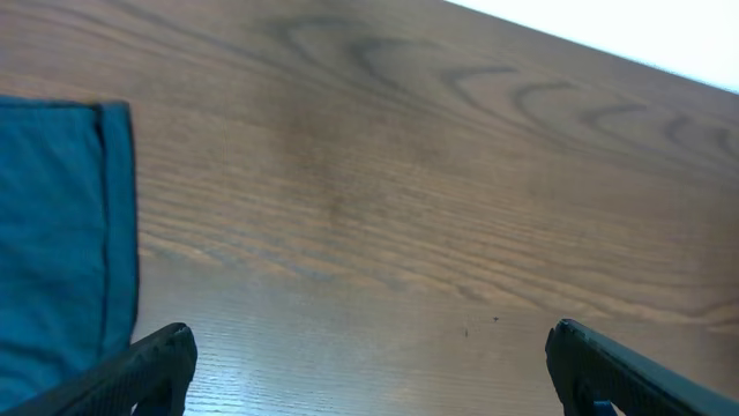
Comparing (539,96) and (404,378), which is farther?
(539,96)

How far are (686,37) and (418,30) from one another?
341 millimetres

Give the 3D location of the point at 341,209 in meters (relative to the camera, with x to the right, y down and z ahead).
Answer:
(-0.032, 0.002, 0.385)

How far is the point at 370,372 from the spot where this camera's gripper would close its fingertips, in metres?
0.30

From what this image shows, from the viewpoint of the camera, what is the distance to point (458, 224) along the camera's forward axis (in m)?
0.41

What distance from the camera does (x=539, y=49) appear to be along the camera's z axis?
478mm

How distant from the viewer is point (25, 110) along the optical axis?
1.055ft

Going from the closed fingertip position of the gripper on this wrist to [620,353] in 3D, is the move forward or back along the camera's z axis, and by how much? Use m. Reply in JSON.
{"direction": "back", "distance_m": 0.020}

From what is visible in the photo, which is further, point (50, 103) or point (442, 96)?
point (442, 96)

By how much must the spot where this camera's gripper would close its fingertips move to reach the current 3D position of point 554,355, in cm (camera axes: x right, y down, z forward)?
(4.6, 0.3, -0.3)

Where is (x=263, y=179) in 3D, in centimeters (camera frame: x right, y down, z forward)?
(-10.7, -2.8, 37.1)

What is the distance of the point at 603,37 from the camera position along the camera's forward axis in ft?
1.59

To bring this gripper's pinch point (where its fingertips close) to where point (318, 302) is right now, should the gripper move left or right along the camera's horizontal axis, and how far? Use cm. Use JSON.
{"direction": "left", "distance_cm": 5.2}

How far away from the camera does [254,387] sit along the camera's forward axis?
341 mm

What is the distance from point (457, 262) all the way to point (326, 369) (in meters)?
0.17

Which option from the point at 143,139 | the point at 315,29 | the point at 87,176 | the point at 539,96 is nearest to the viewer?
the point at 87,176

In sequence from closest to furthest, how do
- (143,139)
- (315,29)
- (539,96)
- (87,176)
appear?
1. (87,176)
2. (143,139)
3. (315,29)
4. (539,96)

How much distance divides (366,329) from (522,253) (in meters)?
0.20

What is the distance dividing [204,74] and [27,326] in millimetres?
263

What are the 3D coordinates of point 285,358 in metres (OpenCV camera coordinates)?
(-0.082, 0.141, 0.351)

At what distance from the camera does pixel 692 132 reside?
0.52 m

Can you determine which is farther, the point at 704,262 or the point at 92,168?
the point at 704,262

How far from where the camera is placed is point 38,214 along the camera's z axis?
1.025 feet

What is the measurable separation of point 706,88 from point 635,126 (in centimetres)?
15.5

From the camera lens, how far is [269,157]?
1.232ft

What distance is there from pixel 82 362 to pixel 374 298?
0.25 metres

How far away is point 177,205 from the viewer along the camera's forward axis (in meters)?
0.35
